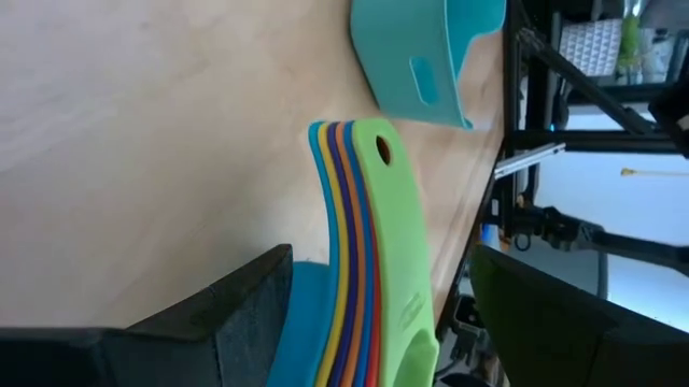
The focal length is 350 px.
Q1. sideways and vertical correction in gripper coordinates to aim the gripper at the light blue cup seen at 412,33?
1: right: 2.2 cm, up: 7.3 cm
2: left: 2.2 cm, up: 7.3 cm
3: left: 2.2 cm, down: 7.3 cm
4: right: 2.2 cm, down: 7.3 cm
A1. 1

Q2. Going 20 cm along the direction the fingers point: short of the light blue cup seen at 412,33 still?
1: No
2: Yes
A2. 1

